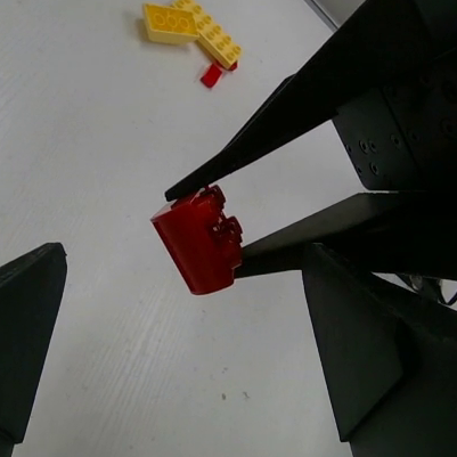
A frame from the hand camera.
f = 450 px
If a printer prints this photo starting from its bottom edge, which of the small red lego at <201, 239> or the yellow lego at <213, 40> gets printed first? The small red lego.
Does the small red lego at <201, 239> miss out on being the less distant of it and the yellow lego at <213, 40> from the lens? No.
